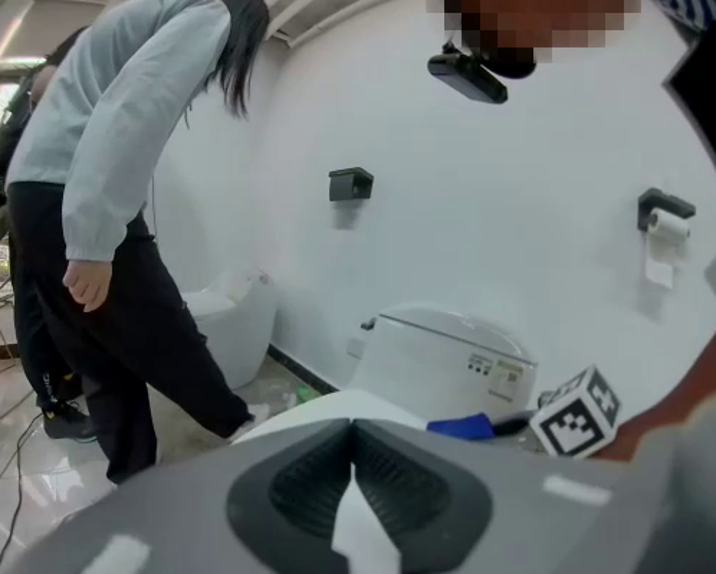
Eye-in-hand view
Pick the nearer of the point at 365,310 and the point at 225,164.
The point at 365,310
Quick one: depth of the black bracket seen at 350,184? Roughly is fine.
34 in
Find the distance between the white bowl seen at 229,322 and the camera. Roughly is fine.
33 in
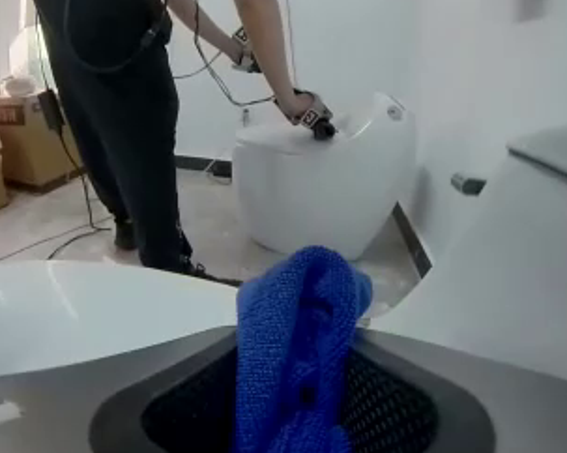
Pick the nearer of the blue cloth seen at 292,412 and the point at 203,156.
The blue cloth seen at 292,412
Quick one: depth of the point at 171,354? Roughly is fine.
3 in
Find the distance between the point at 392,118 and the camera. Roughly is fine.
31 in
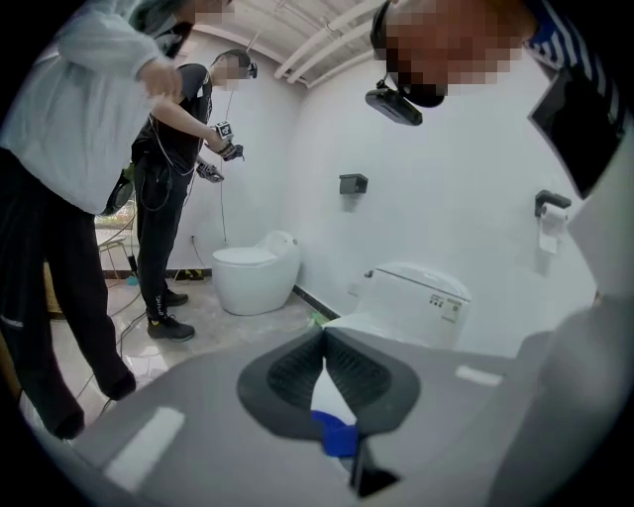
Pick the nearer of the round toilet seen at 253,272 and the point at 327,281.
The round toilet seen at 253,272
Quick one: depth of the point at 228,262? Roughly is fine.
33 in
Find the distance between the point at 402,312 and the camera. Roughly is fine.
19 in
